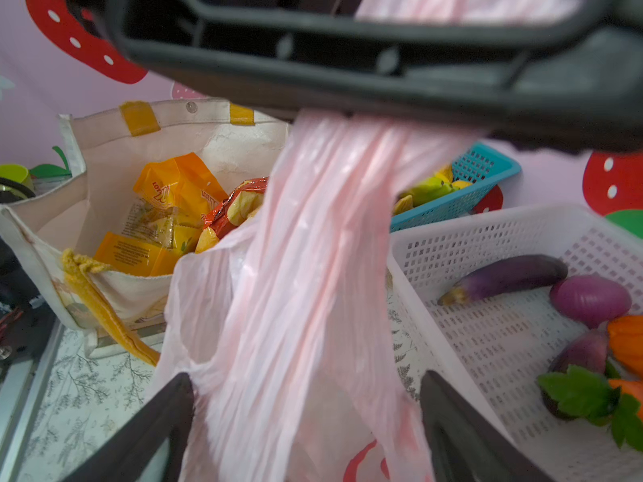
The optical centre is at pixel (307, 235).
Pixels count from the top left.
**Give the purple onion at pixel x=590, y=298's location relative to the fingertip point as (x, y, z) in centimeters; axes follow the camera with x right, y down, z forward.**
(36.4, 2.6, 24.9)

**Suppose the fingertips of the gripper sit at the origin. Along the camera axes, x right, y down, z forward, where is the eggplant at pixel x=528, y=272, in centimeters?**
(32.6, 0.1, 29.8)

